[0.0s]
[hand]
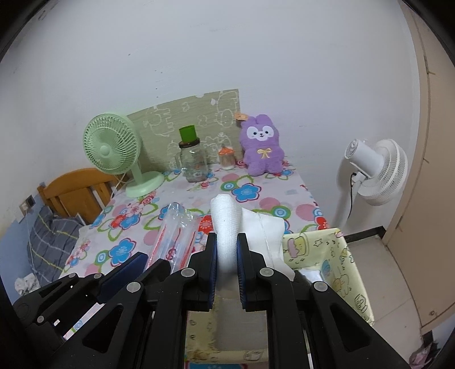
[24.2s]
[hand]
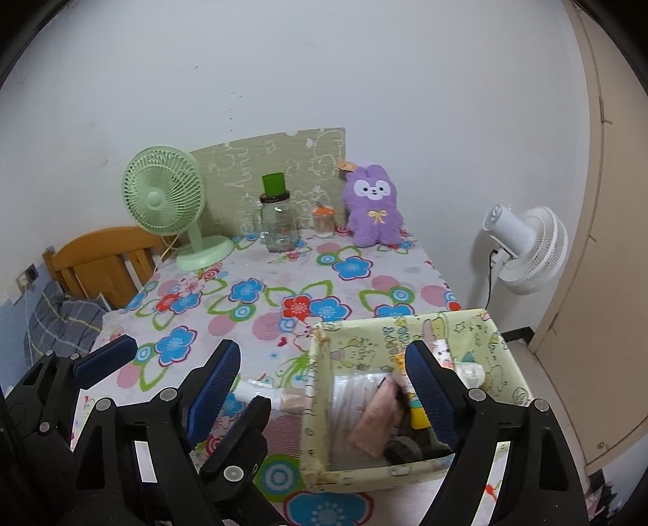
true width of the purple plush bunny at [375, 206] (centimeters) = 13
